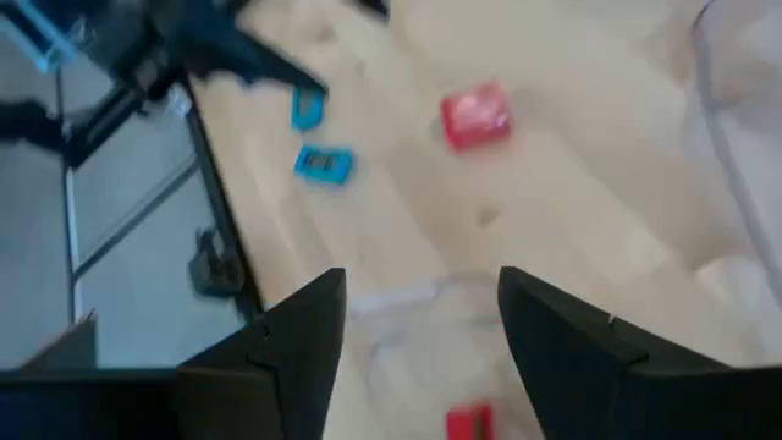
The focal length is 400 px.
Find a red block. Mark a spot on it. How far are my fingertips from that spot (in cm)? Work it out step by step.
Where the fingertips would meet: at (428, 285), depth ≈ 10.9 cm
Red block: at (477, 111), depth ≈ 35.1 cm
Forward = object depth - fingertip depth = 35.1 - 10.9 = 24.2 cm
Right of the fingertips ≈ 6.7 cm
Down from the fingertips ≈ -11.2 cm
Straight-line distance = √(forward² + right² + down²) = √(24.2² + 6.7² + (-11.2)²) = 27.5 cm
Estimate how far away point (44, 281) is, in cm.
219.6
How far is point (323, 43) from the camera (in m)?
0.516
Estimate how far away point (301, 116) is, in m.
0.471
